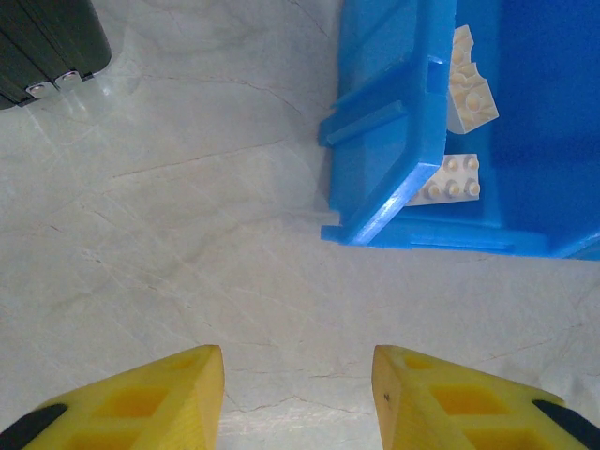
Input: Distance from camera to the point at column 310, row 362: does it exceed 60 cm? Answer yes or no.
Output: No
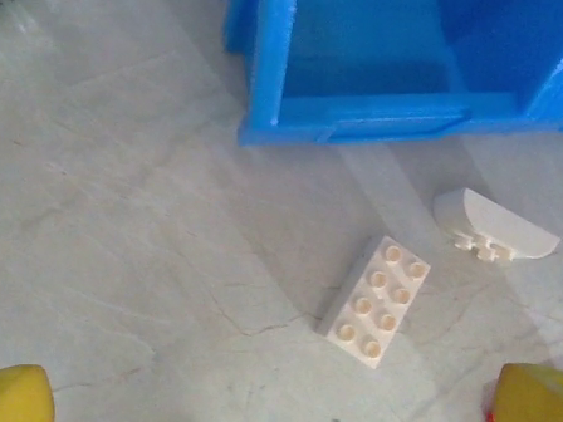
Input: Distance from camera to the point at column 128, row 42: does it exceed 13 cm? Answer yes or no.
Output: Yes
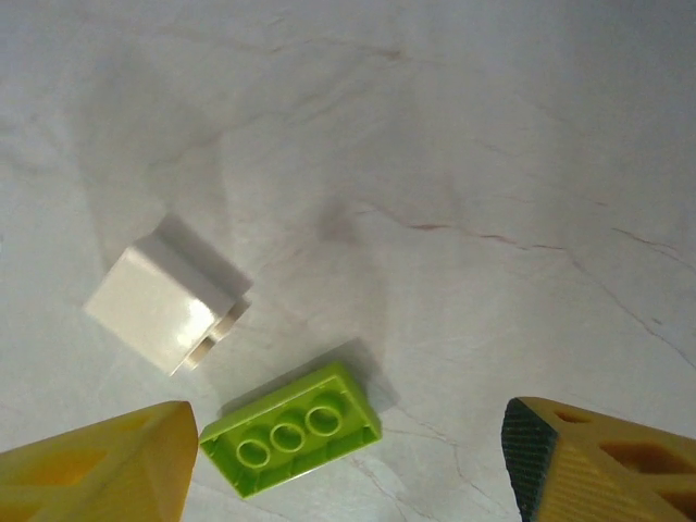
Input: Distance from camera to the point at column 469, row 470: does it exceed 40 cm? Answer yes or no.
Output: No
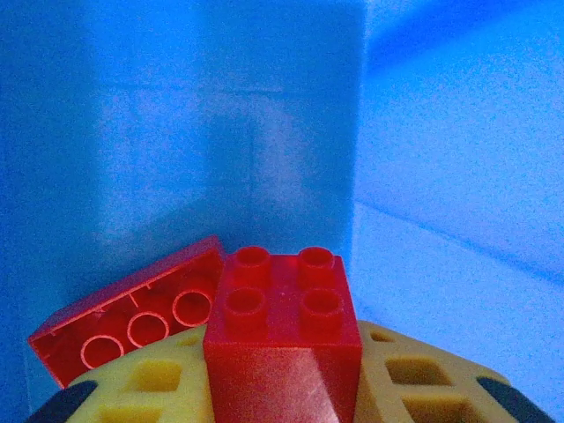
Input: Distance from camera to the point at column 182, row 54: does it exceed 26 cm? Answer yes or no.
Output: No
